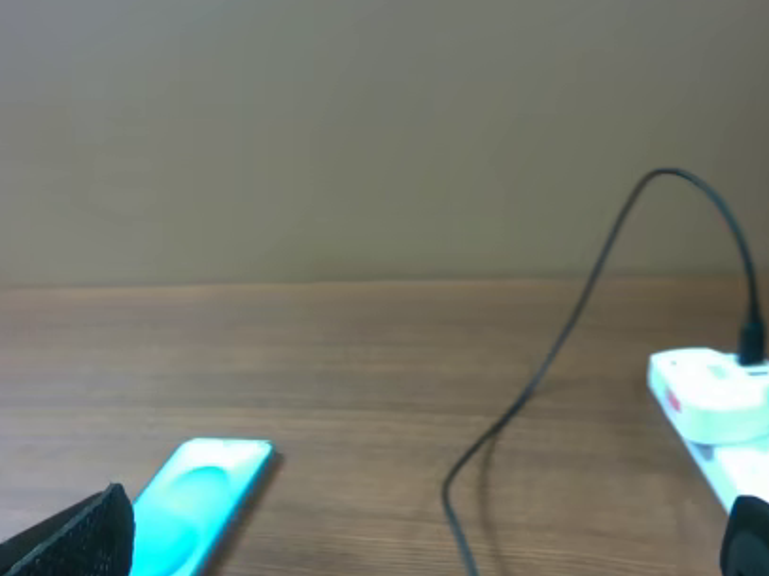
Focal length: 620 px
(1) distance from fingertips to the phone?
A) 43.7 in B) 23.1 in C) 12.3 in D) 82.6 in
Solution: C) 12.3 in
